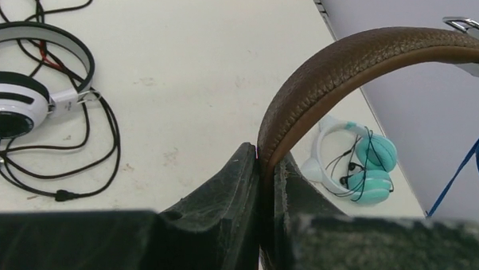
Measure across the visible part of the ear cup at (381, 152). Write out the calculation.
Real size ≈ 8.5 cm
Endpoints: (356, 149), (396, 155)
Apparent size = sqrt((396 - 356)^2 + (155 - 149)^2) = 40 px
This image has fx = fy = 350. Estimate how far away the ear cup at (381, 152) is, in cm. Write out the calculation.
Distance = focal length * real size / apparent size = 350 * 8.5 / 40 = 74.4 cm
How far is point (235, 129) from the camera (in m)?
0.655
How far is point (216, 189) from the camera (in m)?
0.093
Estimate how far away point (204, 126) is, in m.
0.627
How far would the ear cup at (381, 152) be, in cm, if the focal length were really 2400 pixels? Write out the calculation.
Distance = focal length * real size / apparent size = 2400 * 8.5 / 40 = 510.0 cm
